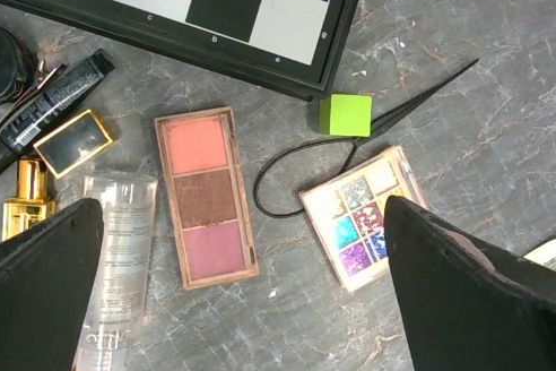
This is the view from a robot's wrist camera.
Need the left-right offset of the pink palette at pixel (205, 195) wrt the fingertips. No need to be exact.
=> left by 2 centimeters
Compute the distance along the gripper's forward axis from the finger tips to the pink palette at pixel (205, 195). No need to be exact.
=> approximately 8 centimeters
